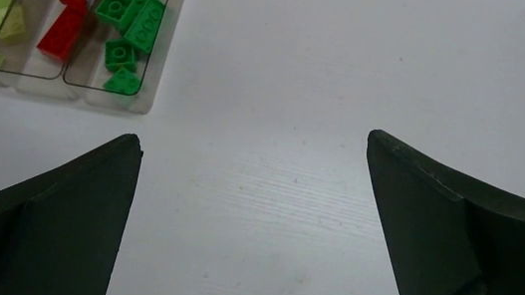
If we moved the green studded plastic brick at (x=120, y=52) instead of the camera, which way sideways would it need to go to be horizontally centred in the photo? Answer: right
Considering only width, is the green studded plastic brick at (x=120, y=52) narrow enough to pass between fingers opened to 0.02 m? Answer: no
